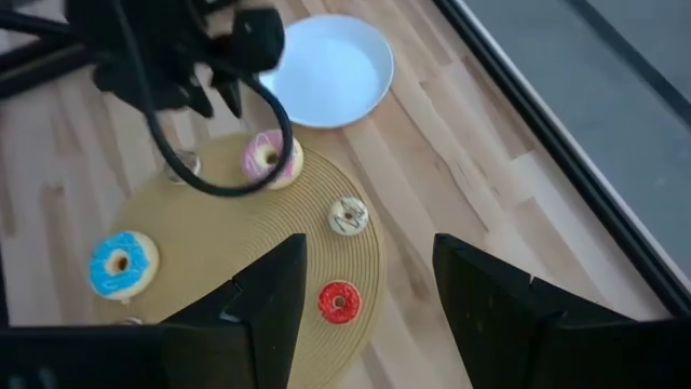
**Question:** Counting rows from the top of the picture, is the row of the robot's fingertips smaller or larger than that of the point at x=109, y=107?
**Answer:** larger

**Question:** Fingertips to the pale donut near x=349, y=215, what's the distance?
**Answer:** around 0.336 meters

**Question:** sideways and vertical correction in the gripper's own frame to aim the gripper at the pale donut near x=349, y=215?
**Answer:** 0.005 meters left, 0.127 meters down

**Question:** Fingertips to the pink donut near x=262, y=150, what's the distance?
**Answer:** around 0.385 meters

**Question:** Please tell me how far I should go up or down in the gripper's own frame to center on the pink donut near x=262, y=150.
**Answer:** 0.056 meters down

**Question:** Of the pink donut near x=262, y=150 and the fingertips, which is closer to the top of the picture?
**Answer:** the pink donut near x=262, y=150

